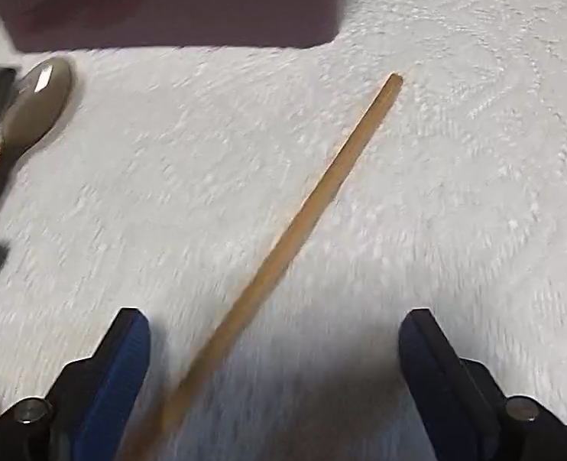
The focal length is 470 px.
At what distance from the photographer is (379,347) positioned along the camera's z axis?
0.411 feet

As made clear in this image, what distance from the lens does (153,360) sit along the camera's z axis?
127 mm

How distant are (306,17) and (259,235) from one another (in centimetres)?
9.7

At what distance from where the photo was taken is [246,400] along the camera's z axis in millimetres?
120

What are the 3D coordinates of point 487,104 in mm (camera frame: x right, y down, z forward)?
(82, -49, 170)

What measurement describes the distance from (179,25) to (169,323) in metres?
0.131

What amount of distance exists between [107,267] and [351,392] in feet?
0.274

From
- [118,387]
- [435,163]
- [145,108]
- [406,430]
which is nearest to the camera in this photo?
[118,387]

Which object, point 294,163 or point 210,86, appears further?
point 210,86

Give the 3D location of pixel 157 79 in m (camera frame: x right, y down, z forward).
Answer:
(-0.054, -0.064, 0.189)

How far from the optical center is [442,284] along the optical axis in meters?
0.133

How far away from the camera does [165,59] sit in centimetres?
19.6

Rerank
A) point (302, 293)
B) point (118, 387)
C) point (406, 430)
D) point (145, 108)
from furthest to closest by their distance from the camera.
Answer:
1. point (145, 108)
2. point (302, 293)
3. point (406, 430)
4. point (118, 387)

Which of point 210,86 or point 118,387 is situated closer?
point 118,387

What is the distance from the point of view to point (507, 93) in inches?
6.82

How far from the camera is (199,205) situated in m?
0.153

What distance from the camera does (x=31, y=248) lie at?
14.8cm

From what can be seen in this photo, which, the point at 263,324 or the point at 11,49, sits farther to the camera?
the point at 11,49

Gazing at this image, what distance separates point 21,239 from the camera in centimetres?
15.0

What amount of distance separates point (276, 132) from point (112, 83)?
0.081 meters

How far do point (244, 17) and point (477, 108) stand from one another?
103 millimetres

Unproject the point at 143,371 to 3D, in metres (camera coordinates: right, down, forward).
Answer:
(-0.035, 0.036, 0.111)

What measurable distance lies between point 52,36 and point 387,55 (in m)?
0.162
